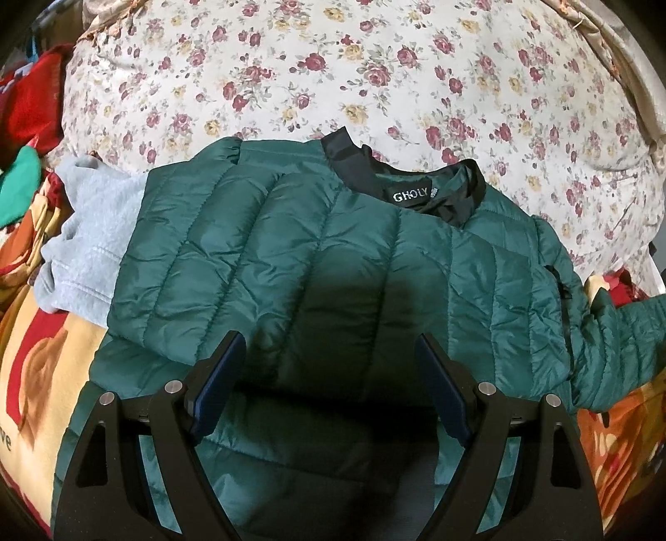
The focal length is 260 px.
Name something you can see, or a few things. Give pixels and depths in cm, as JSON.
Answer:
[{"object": "floral quilt", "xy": [374, 83], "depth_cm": 23.2}, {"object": "green puffer jacket", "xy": [316, 257], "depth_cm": 16.6}]

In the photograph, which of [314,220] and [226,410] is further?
[314,220]

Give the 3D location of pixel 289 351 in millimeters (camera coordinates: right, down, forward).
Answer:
(-23, 45, 142)

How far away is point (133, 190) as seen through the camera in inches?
9.12

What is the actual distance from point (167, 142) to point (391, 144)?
0.944 feet

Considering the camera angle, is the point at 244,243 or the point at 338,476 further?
the point at 244,243

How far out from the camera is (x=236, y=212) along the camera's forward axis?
17.2 centimetres

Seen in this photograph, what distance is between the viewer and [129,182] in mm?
229

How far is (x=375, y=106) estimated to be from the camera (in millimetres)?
243

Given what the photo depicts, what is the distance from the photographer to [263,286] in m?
0.16

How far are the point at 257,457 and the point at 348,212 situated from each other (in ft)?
0.57

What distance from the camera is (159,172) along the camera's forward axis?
0.620 feet

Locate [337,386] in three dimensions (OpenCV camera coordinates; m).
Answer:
(0.004, 0.064, 0.134)

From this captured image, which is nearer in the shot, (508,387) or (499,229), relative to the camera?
(508,387)

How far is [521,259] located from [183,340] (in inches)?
11.26

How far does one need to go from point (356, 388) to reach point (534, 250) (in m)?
0.24

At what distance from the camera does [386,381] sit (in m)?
0.13

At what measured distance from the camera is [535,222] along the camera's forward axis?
22.7 cm
